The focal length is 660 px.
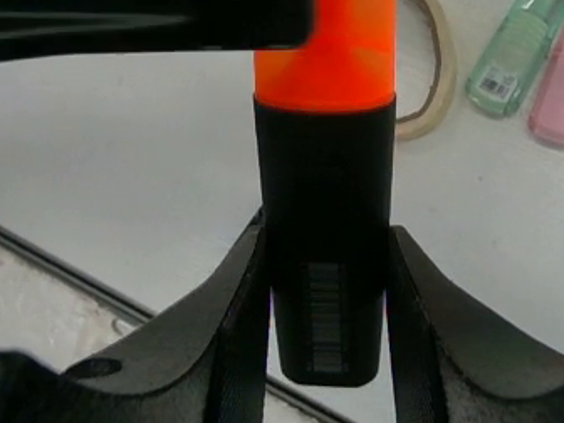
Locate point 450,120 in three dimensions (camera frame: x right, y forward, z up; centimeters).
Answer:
(8.3, 31.8, 4.5)

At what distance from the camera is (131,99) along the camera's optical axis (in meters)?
0.390

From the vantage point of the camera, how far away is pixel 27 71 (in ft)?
1.385

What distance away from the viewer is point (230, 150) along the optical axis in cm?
36.3

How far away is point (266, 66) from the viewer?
11.9cm

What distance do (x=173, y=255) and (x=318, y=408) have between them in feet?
0.369

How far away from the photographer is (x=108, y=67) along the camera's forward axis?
1.307ft

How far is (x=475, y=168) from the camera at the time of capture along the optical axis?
12.29 inches

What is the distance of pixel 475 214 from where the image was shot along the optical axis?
31.1 centimetres

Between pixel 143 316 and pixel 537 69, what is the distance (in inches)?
9.63

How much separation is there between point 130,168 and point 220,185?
0.196ft

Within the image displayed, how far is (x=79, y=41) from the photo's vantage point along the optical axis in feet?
0.229

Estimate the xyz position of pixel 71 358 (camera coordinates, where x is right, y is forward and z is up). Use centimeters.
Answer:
(-11.7, 38.6, -8.1)

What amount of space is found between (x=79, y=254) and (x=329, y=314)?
283 mm

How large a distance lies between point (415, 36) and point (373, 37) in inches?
8.97

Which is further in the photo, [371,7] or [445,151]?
[445,151]

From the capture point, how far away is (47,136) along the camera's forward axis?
41.2 cm

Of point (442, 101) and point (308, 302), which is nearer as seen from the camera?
point (308, 302)

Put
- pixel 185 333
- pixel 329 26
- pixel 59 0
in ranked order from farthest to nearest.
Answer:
pixel 329 26 > pixel 185 333 > pixel 59 0

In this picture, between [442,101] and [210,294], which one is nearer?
[210,294]

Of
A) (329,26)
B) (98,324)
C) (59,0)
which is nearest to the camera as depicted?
(59,0)

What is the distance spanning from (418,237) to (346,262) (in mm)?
193

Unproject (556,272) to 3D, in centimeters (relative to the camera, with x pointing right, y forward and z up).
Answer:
(12.5, 29.6, -2.8)
